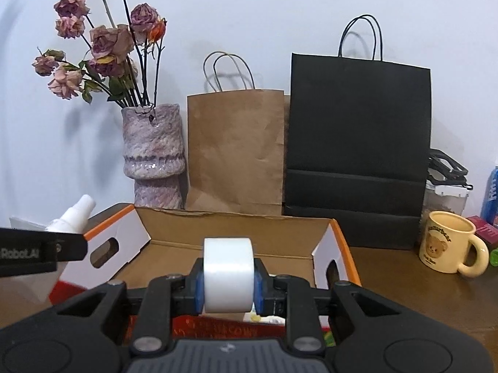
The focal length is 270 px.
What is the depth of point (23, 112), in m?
0.747
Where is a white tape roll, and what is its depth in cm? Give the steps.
Position in the image: (228, 262)
Edges: (228, 238), (228, 312)
Size in pixels = 312 - 238 = 74 px
True size ≈ 3.7 cm
Distance from the camera = focal length * true size / size in pixels = 270 * 3.7 / 74 = 13.5 cm
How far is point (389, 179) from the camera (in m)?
0.396
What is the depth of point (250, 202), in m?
0.514
